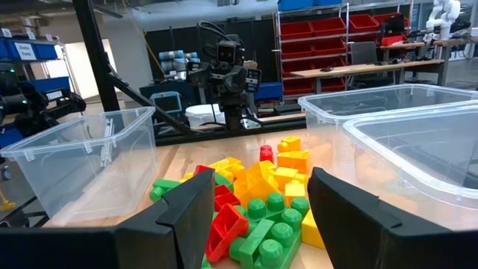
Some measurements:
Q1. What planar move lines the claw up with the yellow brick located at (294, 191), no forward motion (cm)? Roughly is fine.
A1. right 7 centimetres, then down 16 centimetres

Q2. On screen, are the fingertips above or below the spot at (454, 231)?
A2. above

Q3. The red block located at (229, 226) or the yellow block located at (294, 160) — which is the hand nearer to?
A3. the red block

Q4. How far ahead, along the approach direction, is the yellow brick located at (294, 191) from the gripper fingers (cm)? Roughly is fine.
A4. 23 centimetres

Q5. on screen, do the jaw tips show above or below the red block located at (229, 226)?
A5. above

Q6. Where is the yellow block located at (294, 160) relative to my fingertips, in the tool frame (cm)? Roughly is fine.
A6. right 10 centimetres, then down 17 centimetres, then forward 35 centimetres

